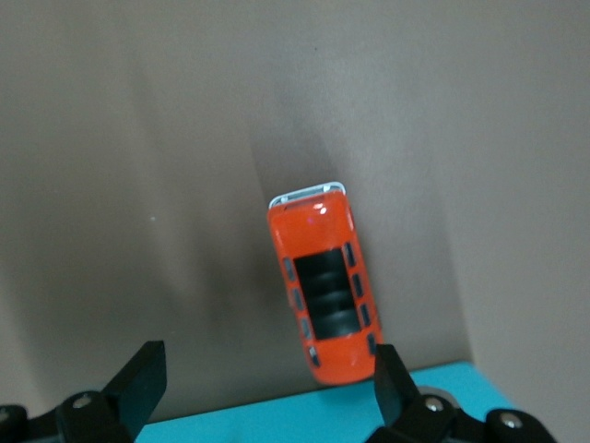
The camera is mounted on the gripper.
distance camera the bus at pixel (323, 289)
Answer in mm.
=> 201
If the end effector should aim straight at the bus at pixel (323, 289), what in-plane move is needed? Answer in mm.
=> 26 right, 18 up
